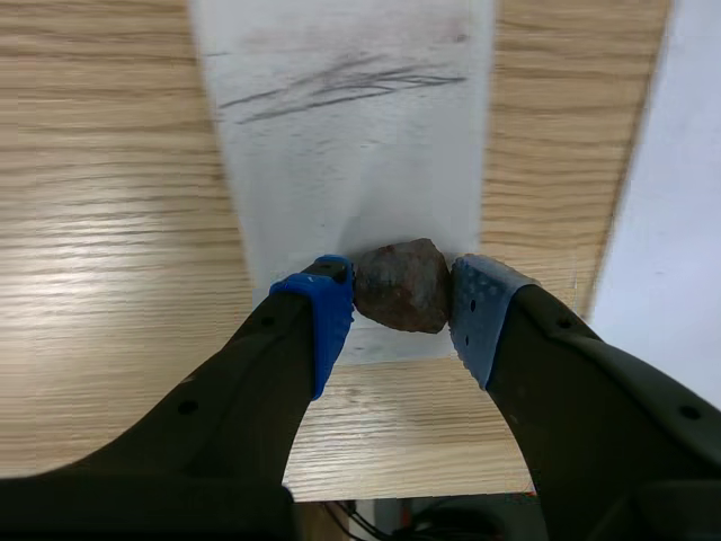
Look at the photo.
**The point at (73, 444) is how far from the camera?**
6.8 inches

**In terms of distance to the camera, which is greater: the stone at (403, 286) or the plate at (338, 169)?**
the stone

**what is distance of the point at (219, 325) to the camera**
5.6 inches

